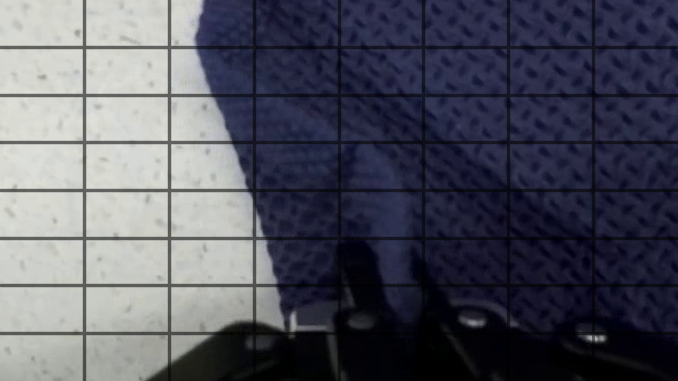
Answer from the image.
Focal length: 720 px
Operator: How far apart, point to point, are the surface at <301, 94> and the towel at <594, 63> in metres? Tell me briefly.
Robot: Best guess: 0.063 meters.
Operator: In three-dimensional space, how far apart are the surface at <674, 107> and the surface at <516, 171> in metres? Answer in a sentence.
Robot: They're about 0.032 meters apart.
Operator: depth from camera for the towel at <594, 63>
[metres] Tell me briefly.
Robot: 0.160 meters, roughly.
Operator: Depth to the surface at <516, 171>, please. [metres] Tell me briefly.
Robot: Depth: 0.164 meters.
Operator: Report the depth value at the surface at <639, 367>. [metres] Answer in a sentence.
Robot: The surface at <639, 367> sits about 0.117 meters away.
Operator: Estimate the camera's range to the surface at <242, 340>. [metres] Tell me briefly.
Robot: 0.117 meters from the camera.
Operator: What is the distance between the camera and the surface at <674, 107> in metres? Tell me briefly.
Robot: Depth: 0.157 meters.
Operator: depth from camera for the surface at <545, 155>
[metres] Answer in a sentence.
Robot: That's 0.164 meters.
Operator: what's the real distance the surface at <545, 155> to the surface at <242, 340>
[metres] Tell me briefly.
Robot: Just about 0.082 meters.
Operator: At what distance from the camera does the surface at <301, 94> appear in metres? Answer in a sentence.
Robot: It's about 0.174 meters away.
